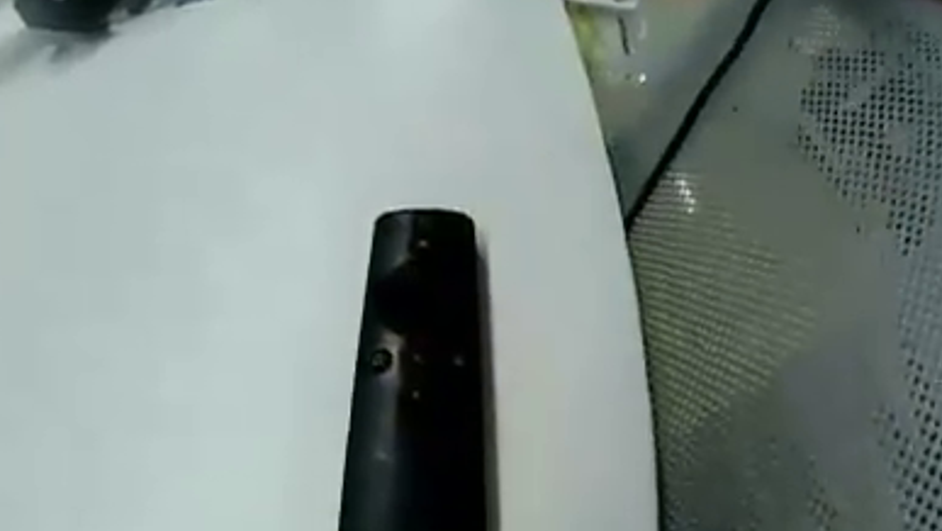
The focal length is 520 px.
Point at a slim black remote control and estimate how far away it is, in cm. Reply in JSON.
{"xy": [407, 422], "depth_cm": 12.7}
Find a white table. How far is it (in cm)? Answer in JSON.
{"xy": [101, 325], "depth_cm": 17.7}
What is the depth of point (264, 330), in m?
0.175
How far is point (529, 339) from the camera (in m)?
0.170
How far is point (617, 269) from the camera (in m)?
0.189
